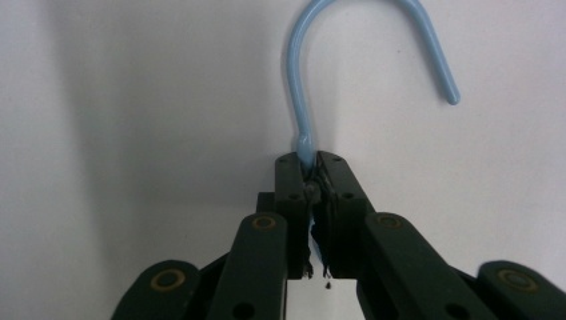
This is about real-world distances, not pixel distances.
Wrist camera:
How far from pixel column 255, row 27 is pixel column 35, row 162? Reply in plain English.
The direct distance between pixel column 35, row 162 and pixel column 255, row 27 works out to 8.8 centimetres.
How much is the distance from pixel column 74, row 232 to pixel column 159, row 88? Reply in plain English.
The vector from pixel column 74, row 232 to pixel column 159, row 88 has a length of 6.4 centimetres.
Checking: how far is pixel column 74, row 232 from my camera right now? Reply in plain English.
From where the picture was taken, pixel column 74, row 232 is about 10.7 centimetres away.
